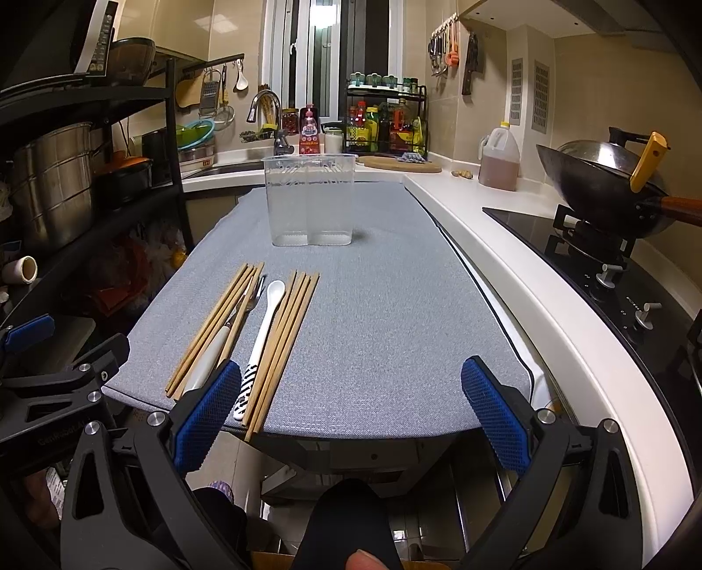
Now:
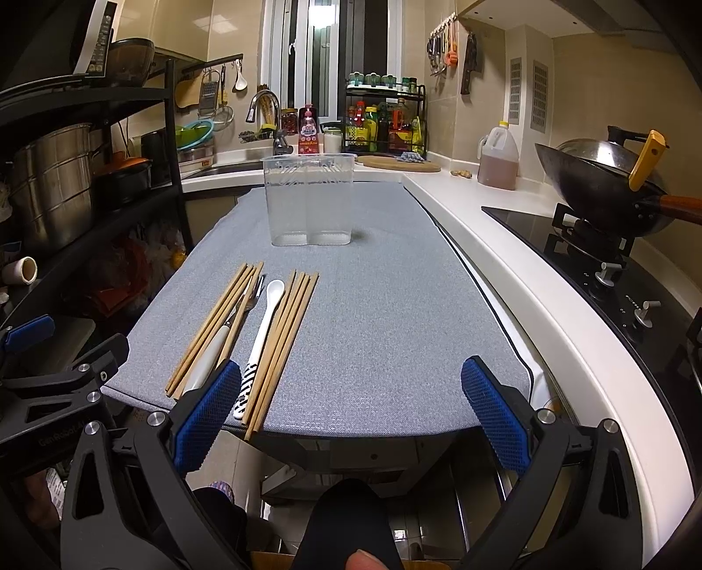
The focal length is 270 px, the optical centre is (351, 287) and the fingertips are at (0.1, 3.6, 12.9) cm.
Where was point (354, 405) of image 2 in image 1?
[354, 406]
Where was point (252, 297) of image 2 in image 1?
[253, 298]
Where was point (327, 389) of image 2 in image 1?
[328, 390]
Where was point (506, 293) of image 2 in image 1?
[507, 293]
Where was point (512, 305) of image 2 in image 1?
[513, 306]
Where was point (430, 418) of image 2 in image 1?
[431, 420]
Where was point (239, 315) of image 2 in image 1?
[240, 316]
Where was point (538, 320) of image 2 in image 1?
[539, 321]
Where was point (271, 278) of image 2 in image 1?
[271, 279]
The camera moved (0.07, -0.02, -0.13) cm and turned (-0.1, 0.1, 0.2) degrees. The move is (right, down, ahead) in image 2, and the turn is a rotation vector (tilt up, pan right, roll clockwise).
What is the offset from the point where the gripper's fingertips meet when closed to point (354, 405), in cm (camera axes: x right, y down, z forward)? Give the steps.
Match in image 1: (354, 406)
Lens distortion: small
With the camera's turn undone = (354, 406) rotated by (0.1, -0.1, -0.2) degrees = (354, 405)
Shift in x = 354 − 354 = 0 px, too small to triangulate
Estimated depth ≈ 20.8 cm
Right of the camera ≈ 0.3 cm
Down from the camera ≈ 9.8 cm
Offset = (right, down, depth) − fingertips = (0.3, 9.8, 20.8) − (0.1, 3.6, 12.9) = (0.2, 6.2, 7.9) cm
Between the fingers? no
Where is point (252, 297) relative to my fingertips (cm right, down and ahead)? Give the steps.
Match in image 1: (253, 298)
Lens distortion: small
With the camera's turn undone = (253, 298) rotated by (0.1, -0.1, -0.2) degrees = (253, 298)
Shift in x = 253 − 252 = 1 px, too small to triangulate
Estimated depth ≈ 32.5 cm
Right of the camera ≈ -12.4 cm
Down from the camera ≈ 1.3 cm
Offset = (right, down, depth) − fingertips = (-12.4, 1.3, 32.5) − (0.1, 3.6, 12.9) = (-12.5, -2.3, 19.6) cm
Between the fingers? no
